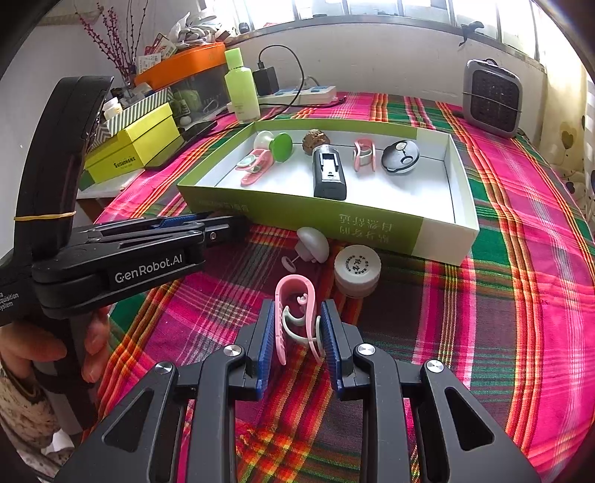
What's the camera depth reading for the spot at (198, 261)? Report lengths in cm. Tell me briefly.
Its depth is about 10 cm.
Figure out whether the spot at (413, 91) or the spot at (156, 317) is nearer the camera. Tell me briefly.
The spot at (156, 317) is in front.
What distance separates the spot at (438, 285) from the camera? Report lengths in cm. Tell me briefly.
The depth is 12 cm.
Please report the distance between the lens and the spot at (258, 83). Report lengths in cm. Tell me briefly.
It's 41 cm away.
